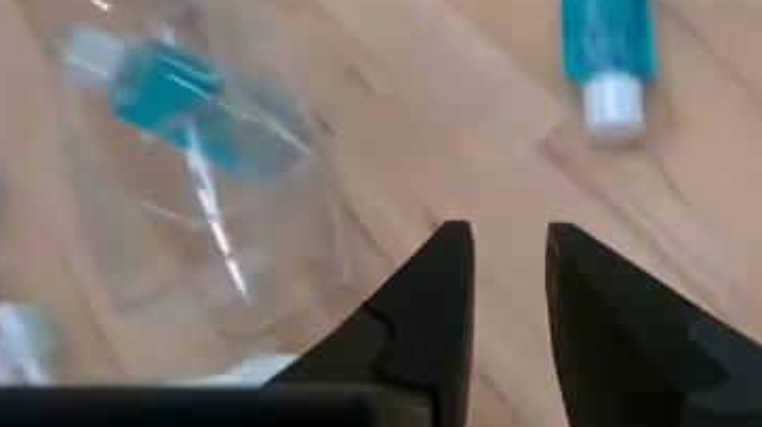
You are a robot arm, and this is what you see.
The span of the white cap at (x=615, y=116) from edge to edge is 0.8 inches.
